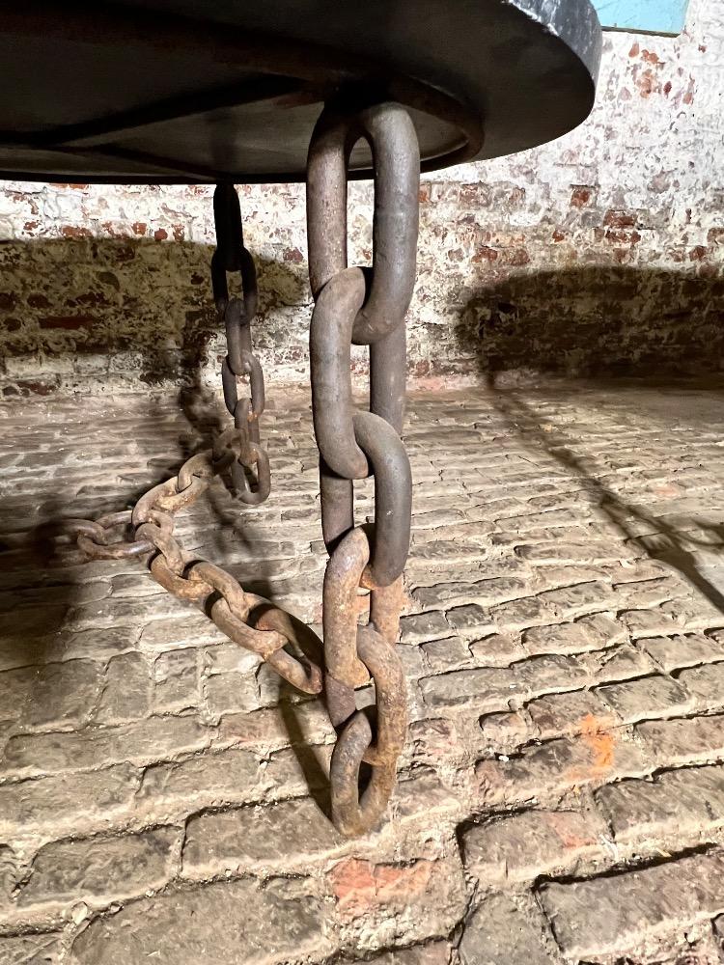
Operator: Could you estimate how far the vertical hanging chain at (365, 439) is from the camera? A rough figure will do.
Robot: Maybe 70 cm.
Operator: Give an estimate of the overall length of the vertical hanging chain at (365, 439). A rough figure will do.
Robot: Approximately 70 cm.
